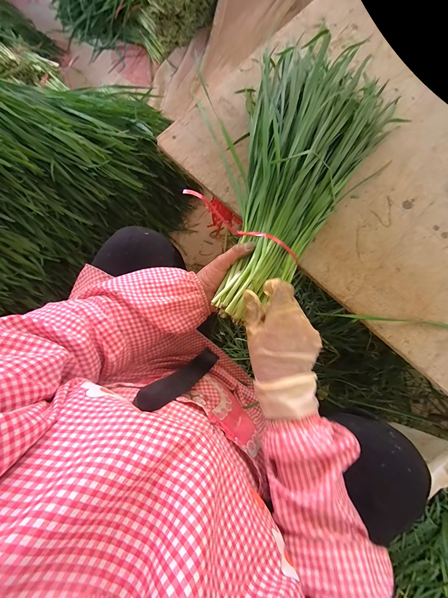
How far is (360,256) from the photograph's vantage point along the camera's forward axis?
0.435m

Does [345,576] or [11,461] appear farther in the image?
[345,576]

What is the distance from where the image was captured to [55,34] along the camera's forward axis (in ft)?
3.143

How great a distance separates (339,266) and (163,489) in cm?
39.9

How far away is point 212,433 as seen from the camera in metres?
0.268

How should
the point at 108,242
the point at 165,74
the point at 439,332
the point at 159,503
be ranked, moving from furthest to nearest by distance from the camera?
1. the point at 165,74
2. the point at 439,332
3. the point at 108,242
4. the point at 159,503

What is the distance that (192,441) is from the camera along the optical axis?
0.192 metres

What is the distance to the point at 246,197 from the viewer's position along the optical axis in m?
0.382

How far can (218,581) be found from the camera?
0.490 feet

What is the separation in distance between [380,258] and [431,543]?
574 mm

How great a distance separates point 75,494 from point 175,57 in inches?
51.38

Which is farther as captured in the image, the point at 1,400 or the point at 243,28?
the point at 243,28

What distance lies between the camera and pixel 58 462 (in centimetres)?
15.8

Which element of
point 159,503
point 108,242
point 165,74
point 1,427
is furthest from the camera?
point 165,74

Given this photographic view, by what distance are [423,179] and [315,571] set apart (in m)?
0.587

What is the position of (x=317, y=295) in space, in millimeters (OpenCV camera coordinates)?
(244, -8, 666)

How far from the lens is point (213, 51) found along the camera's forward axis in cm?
94.4

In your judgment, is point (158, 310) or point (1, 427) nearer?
point (1, 427)

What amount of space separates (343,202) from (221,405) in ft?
1.294

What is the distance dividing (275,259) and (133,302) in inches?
7.68

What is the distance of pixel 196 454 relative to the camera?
189 mm

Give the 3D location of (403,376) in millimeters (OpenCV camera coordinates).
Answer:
(510, 222, 724)

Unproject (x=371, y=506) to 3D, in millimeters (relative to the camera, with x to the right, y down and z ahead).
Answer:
(175, 245, 300)
